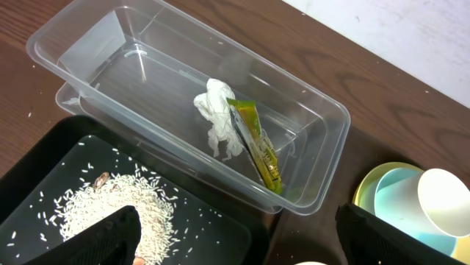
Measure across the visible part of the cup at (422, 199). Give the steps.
Actual size ≈ 6.8 cm
Edges: (422, 172), (422, 232)
Size in the image = 232 - 172 = 60 px
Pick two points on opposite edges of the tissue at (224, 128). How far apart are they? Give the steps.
Actual size ≈ 10.2 cm
Edges: (207, 82), (234, 155)
Size in the image = sqrt((234 - 207)^2 + (155 - 82)^2) = 78 px
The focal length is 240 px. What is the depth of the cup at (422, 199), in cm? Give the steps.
Depth = focal length * actual size / size in the image = 240 * 6.8 / 60 = 27.2 cm
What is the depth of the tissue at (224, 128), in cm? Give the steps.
Depth = focal length * actual size / size in the image = 240 * 10.2 / 78 = 31.4 cm
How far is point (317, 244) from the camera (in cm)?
31.1
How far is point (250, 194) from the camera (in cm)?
29.9
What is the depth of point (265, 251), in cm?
28.8
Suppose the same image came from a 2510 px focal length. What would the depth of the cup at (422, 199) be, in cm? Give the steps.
Depth = focal length * actual size / size in the image = 2510 * 6.8 / 60 = 284.5 cm
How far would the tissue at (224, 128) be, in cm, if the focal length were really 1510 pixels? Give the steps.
Depth = focal length * actual size / size in the image = 1510 * 10.2 / 78 = 197.5 cm
